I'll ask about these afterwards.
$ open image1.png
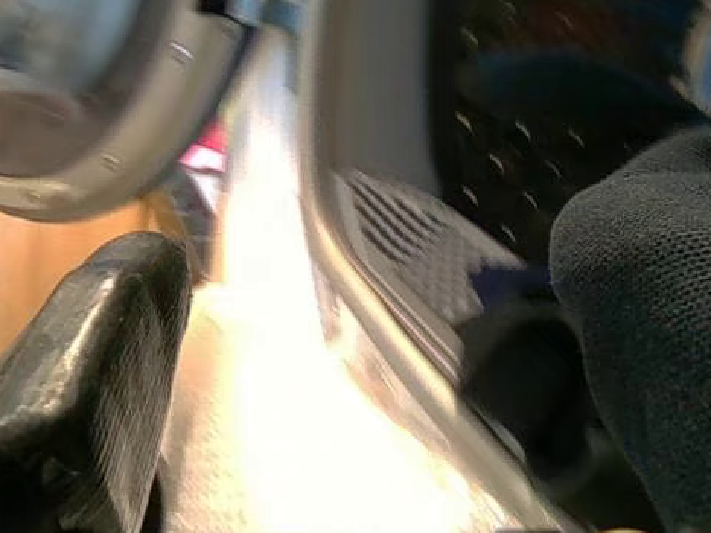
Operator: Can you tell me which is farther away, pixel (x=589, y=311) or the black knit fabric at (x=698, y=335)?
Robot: Pixel (x=589, y=311).
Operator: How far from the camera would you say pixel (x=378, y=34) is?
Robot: About 13.3 in.
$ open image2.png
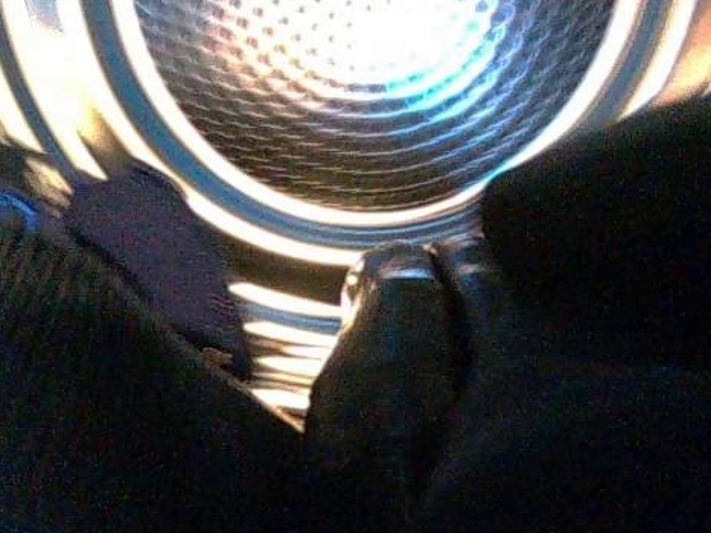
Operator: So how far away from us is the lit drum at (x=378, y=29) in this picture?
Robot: About 15.5 in.
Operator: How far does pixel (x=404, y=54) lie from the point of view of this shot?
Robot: About 15.7 in.
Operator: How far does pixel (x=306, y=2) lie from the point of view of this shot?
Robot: About 15.5 in.
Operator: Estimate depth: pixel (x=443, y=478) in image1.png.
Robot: About 8.6 in.
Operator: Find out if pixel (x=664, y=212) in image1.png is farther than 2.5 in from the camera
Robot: Yes.
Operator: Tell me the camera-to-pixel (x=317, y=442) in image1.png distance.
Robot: About 10.9 in.
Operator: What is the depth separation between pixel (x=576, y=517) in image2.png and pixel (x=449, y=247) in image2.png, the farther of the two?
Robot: About 1.8 in.
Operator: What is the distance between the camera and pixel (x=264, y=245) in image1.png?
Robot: About 13.8 in.
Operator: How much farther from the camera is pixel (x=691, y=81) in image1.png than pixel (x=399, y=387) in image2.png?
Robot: 21.5 in.
